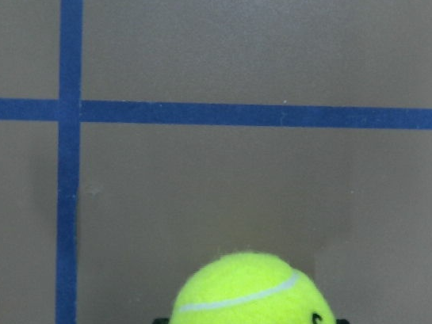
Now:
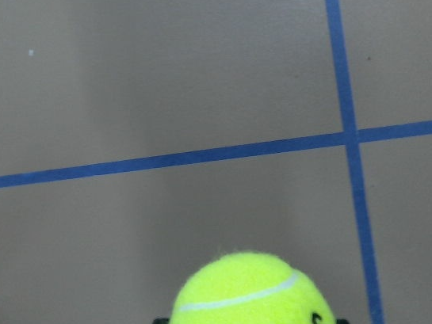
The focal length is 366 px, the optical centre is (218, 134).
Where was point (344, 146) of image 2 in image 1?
[56, 124]
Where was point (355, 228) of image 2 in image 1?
[53, 258]
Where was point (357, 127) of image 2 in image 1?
[82, 96]
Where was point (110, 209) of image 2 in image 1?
out of view
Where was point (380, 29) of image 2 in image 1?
out of view
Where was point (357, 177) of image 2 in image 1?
[68, 177]
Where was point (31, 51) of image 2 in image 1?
out of view
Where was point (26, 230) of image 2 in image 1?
out of view
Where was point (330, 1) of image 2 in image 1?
out of view
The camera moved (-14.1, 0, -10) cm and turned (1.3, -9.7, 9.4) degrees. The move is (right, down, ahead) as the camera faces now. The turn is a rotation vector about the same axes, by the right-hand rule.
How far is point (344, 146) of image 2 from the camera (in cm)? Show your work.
Same point in image 1: (56, 124)
Lens distortion: small
Corrected for the turn = (56, 124) rotated by (-1.3, 9.7, -9.4) degrees = (126, 153)
Shift in x = 126 - 344 = -218 px
Pixels from centre = 126 - 218 = -92 px
Depth = (focal length * move right - pixels from centre * move ahead) / shift = (366 * (-14.1) - (-92) * (-10)) / (-218) = (-5160.6 - 920) / (-218) = -6080.6 / (-218) = 27.9 cm
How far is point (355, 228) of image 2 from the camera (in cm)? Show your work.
Same point in image 1: (53, 258)
Lens distortion: small
Corrected for the turn = (53, 258) rotated by (-1.3, 9.7, -9.4) degrees = (143, 280)
Shift in x = 143 - 355 = -212 px
Pixels from centre = 143 - 218 = -75 px
Depth = (focal length * move right - pixels from centre * move ahead) / shift = (366 * (-14.1) - (-75) * (-10)) / (-212) = (-5160.6 - 750) / (-212) = -5910.6 / (-212) = 27.9 cm
